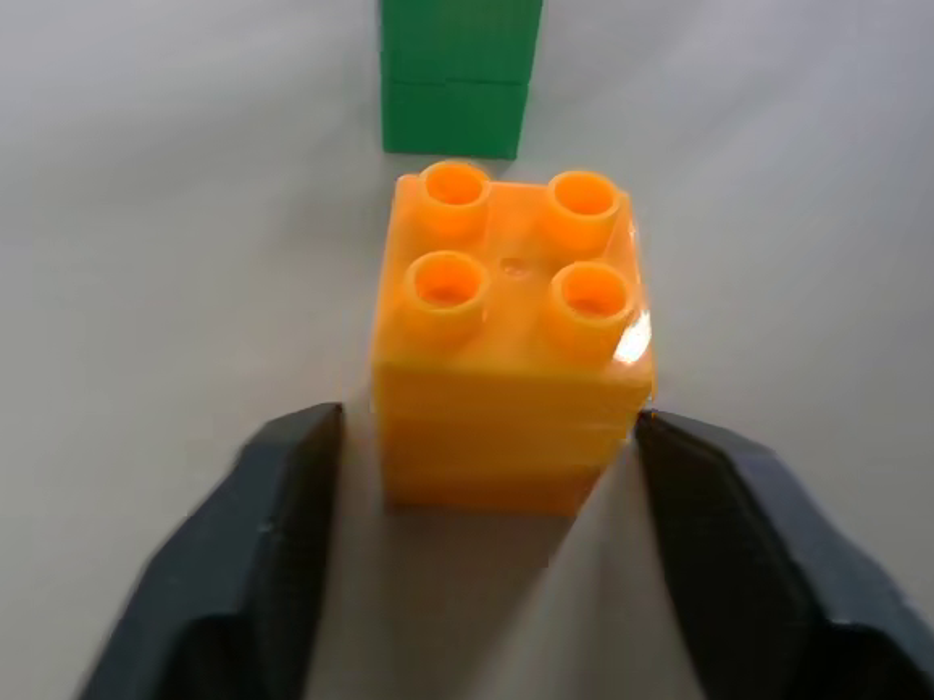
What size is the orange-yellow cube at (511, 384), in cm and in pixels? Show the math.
Actual span ≈ 4.7 cm
Endpoints: (504, 510), (523, 185)
Span in pixels = √((523 − 504)² + (510 − 185)²) = 326 px
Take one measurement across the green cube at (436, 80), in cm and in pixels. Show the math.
Actual span ≈ 3.0 cm
Endpoints: (379, 80), (529, 80)
Span in pixels = 529 − 379 = 150 px
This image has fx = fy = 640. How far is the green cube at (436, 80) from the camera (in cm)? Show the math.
Depth = focal length × actual span ÷ span in pixels = 640 × 3.0 ÷ 150 = 12.8 cm
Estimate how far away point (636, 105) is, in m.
0.150
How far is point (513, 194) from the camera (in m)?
0.089
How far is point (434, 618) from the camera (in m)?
0.085
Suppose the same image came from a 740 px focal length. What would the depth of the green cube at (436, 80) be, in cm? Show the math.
Depth = focal length × actual span ÷ span in pixels = 740 × 3.0 ÷ 150 = 14.8 cm
